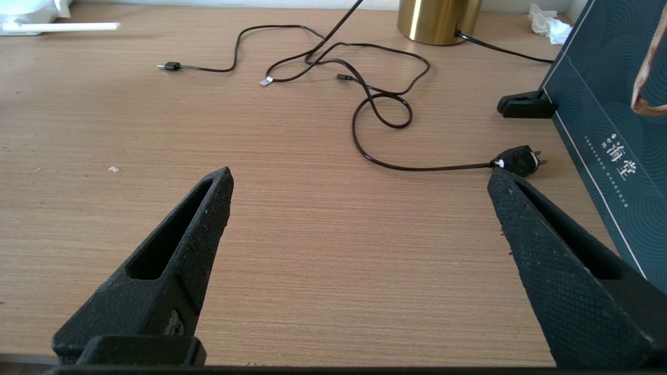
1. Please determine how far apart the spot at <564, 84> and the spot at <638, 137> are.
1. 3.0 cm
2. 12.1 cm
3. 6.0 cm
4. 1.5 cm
2.
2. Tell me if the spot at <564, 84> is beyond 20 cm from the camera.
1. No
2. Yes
2.
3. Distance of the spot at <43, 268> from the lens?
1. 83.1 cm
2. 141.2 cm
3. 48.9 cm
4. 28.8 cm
4.
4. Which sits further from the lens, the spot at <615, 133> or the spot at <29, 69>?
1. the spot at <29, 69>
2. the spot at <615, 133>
1.
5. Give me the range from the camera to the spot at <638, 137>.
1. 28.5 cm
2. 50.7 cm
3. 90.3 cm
1.
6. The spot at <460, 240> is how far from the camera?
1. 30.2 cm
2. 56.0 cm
1.
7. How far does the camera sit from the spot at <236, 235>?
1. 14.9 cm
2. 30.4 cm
2.
